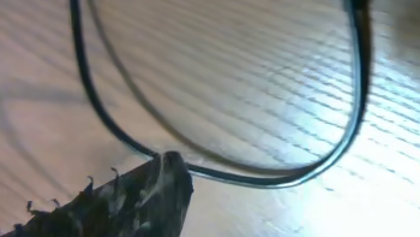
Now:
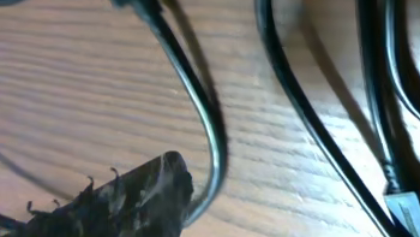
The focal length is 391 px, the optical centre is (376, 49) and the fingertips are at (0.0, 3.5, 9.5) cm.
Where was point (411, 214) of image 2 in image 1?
out of view
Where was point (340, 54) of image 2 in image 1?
out of view
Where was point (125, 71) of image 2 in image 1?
[294, 45]
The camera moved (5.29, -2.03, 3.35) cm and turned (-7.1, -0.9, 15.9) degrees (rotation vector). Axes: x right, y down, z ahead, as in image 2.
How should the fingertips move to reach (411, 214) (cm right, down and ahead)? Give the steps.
In image 1: out of view, so can't triangulate
Estimated depth ≈ 11.2 cm
Right of the camera = (x - centre x) · depth / focal length = (411 - 376) · 11.2 / 391 = 1.0 cm
Down from the camera = (y - centre y) · depth / focal length = (214 - 49) · 11.2 / 391 = 4.7 cm
Offset = (right, down, depth) - fingertips = (1.0, 4.7, 11.2) - (0.0, 3.5, 9.5) = (1.0, 1.2, 1.7) cm
Is that point where the fingertips would close? no
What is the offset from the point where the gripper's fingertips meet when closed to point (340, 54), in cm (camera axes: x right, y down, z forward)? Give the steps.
In image 1: out of view, so can't triangulate
Estimated depth ≈ 10.8 cm
Right of the camera = (x - centre x) · depth / focal length = (340 - 376) · 10.8 / 391 = -1.0 cm
Down from the camera = (y - centre y) · depth / focal length = (54 - 49) · 10.8 / 391 = 0.1 cm
Offset = (right, down, depth) - fingertips = (-1.0, 0.1, 10.8) - (0.0, 3.5, 9.5) = (-1.0, -3.4, 1.3) cm
Is that point where the fingertips would close? no
